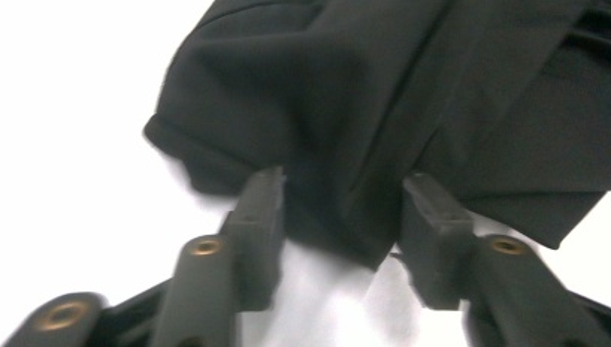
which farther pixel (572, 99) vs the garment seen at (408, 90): pixel (572, 99)
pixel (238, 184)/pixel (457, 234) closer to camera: pixel (457, 234)
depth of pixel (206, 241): 72mm
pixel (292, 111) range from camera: 105mm
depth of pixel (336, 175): 101mm
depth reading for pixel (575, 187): 132mm
